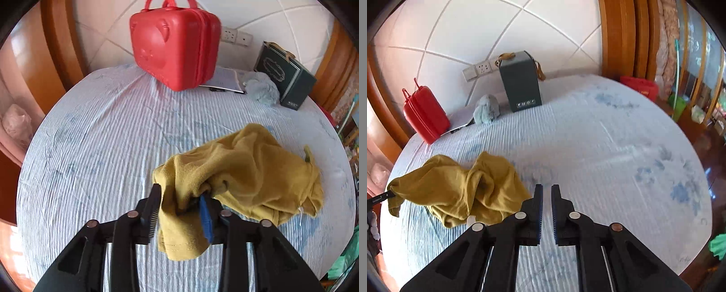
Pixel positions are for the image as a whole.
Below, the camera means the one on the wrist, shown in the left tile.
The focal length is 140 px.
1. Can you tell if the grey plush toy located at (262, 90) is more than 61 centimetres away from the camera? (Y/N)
N.
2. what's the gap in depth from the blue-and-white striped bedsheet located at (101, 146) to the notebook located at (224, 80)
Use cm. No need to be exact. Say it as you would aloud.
Fourteen centimetres.
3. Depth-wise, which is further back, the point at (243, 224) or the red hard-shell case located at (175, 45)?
The red hard-shell case located at (175, 45).
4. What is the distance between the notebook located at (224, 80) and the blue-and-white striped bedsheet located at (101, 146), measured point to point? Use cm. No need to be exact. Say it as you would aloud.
Forty-three centimetres.
